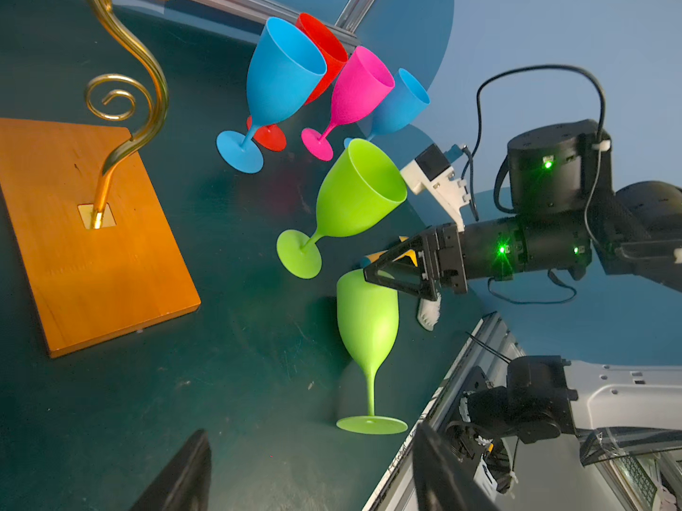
Give the along-axis distance from the fingertip plane to the blue goblet at (287, 67).
[A] 16.9cm [B] 65.5cm [C] 33.3cm
C
Would the gripper have to move left or right to meet the blue goblet at (287, 67)?
[A] left [B] right
A
